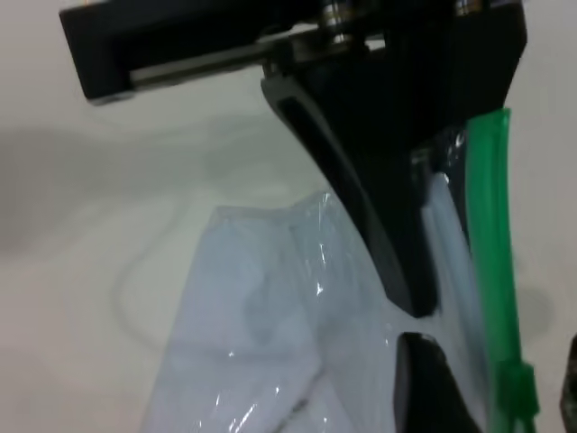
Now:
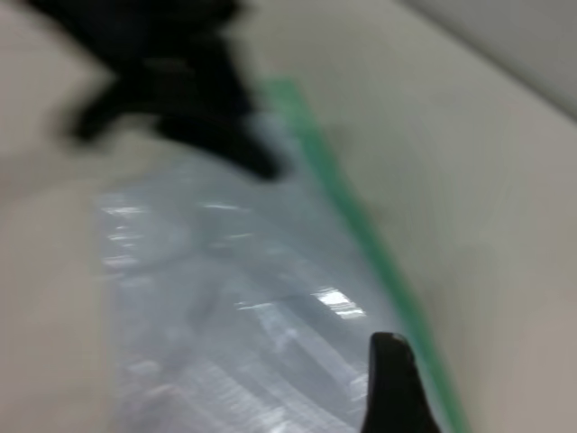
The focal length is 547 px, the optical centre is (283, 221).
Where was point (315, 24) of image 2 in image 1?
[563, 58]
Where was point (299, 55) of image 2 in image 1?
[536, 94]
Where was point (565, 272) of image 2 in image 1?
out of view
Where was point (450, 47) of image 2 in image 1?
out of view
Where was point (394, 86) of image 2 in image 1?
out of view
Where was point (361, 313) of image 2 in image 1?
out of view
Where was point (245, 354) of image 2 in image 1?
out of view
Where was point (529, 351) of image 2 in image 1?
out of view
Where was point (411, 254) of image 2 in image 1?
out of view
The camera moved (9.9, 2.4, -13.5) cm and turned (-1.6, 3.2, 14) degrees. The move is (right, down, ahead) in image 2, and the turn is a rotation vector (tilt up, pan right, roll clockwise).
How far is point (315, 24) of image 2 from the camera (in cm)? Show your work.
In image 1: (563, 58)
Lens distortion: small
Without the rotation = (563, 58) rotated by (1.6, -3.2, -14) degrees = (480, -13)
Parallax in x = 480 - 315 = 165 px
Pixels from centre = 480 - 283 = 197 px
Depth = (focal length × move right - pixels from centre × move ahead) / parallax = (547 × 9.9 - 197 × (-13.5)) / 165 = (5415.3 - (-2659.5)) / 165 = 8074.8 / 165 = 48.9 cm
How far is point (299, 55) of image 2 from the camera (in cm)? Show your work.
In image 1: (536, 94)
Lens distortion: small
Without the rotation = (536, 94) rotated by (1.6, -3.2, -14) degrees = (463, 28)
Parallax in x = 463 - 299 = 164 px
Pixels from centre = 463 - 283 = 180 px
Depth = (focal length × move right - pixels from centre × move ahead) / parallax = (547 × 9.9 - 180 × (-13.5)) / 164 = (5415.3 - (-2430)) / 164 = 7845.3 / 164 = 47.8 cm
